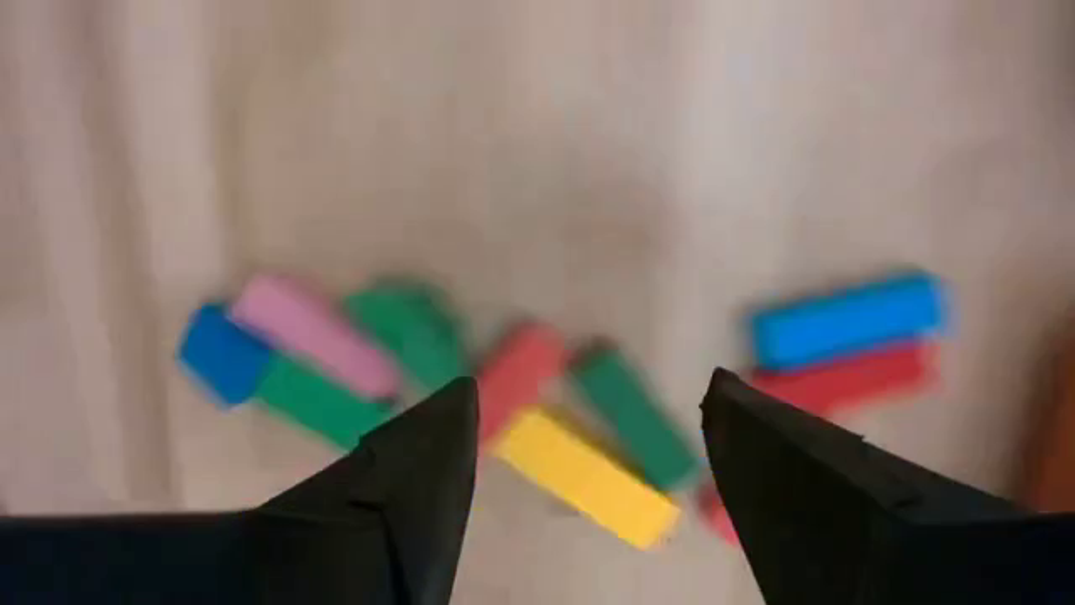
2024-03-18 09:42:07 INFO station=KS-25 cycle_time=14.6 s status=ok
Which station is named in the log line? KS-25
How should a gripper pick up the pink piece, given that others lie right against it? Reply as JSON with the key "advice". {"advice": "Grip it gently across its narrow width, taking care not to knock the green and blue pieces touching it, then lift straight up."}
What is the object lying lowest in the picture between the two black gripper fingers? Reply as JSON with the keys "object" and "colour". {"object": "rectangular block", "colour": "yellow"}
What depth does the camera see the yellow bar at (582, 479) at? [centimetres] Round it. ~25 centimetres
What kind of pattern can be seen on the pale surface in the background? Blurry, wood-like streaks
